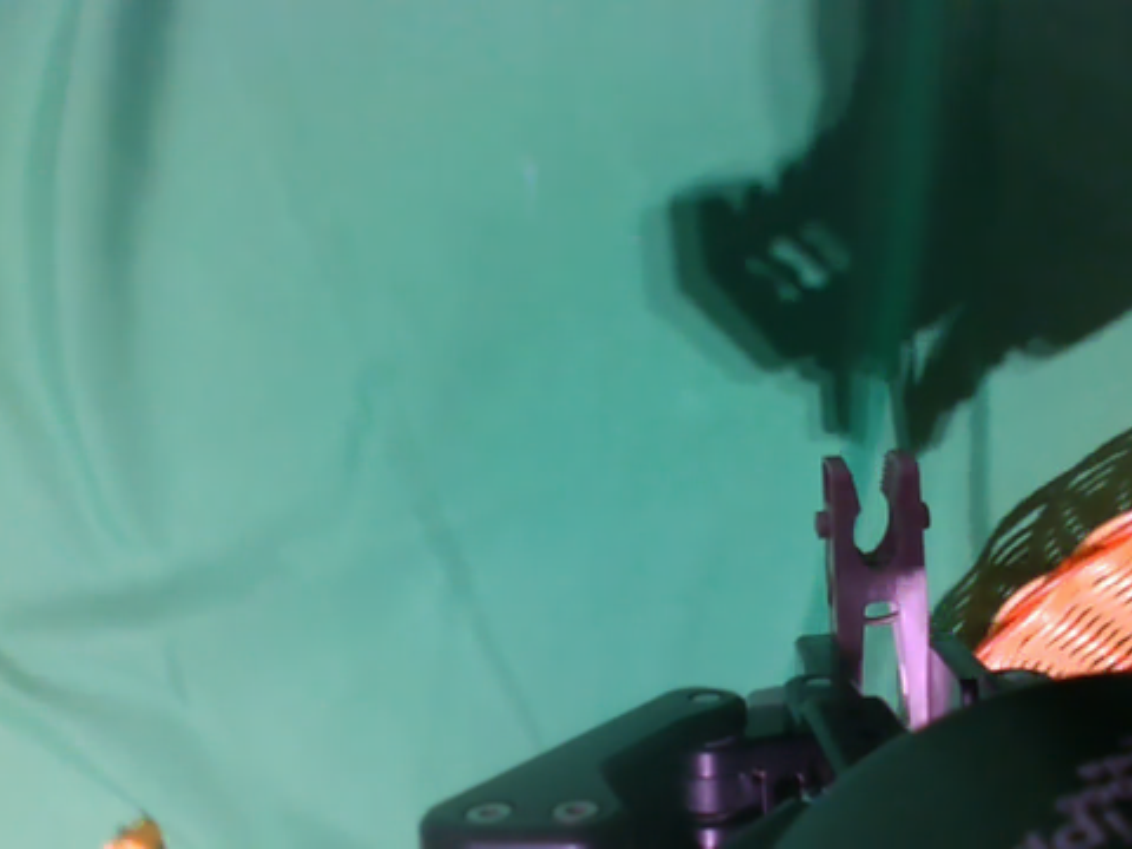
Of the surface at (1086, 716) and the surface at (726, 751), the surface at (1086, 716) is higher.
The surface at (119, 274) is 0.000 m above the tabletop.
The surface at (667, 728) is 0.175 m above the tabletop.
